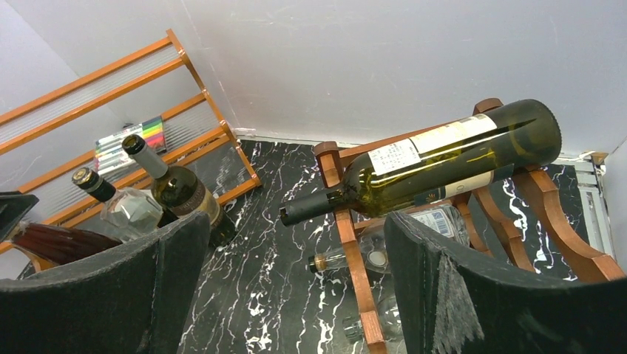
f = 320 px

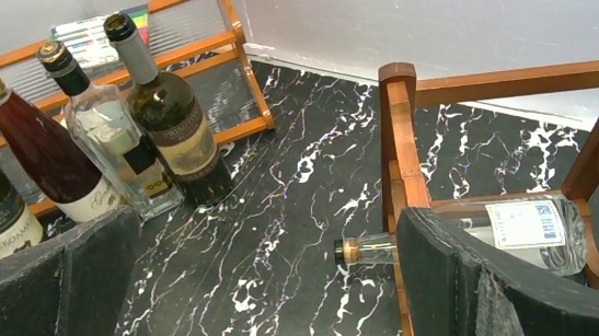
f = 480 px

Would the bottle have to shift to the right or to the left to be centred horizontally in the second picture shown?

Right.

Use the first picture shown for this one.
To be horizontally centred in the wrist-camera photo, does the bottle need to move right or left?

Left.

